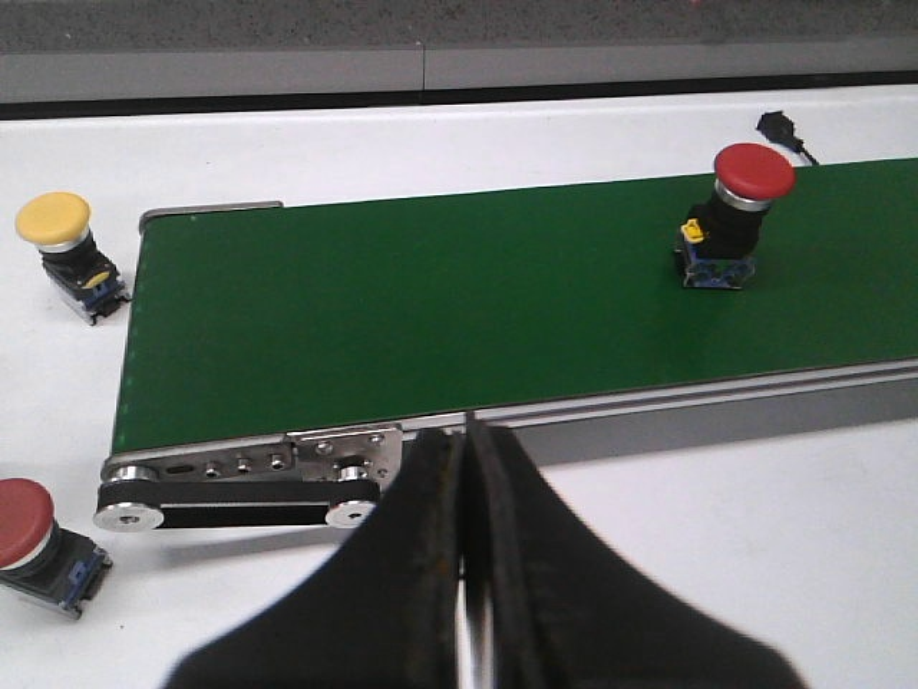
From the middle of the image, which direction, right or left, should a sideways sweep go so that it meets the red button at (753, 171) on its way to the border?
1: left
2: right
Answer: 2
If I nudge the red button at (753, 171) away from the yellow button at (52, 218), which way does it travel in the photo, right or left?
1: left
2: right
Answer: 2
After flipping this image so left swaps with right, is the yellow button at (52, 218) on the left or right?
1: left
2: right
Answer: 2
